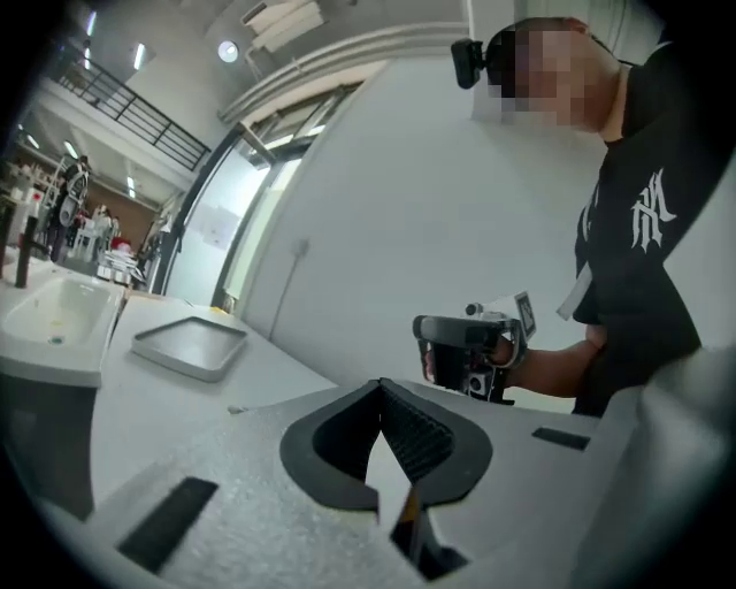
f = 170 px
How far away does point 414,372 sit from the point where this was shot (m)? Roughly is fine. Reply in plain English.
Point 414,372 appears at a camera distance of 0.66 m.
I'd like the distance from the camera to point 383,357. Report lengths in m. Roughly is fine. Reply in plain English.
Point 383,357 appears at a camera distance of 0.71 m.
Give me the depth of point 420,208. Report lengths in m. Roughly is fine. Reply in plain English.
The depth at point 420,208 is 0.78 m.
how far away is point 430,198 from point 414,372
Report lengths in m. Roughly is fine. Reply in plain English.
Going straight from point 414,372 to point 430,198 covers 0.81 m.
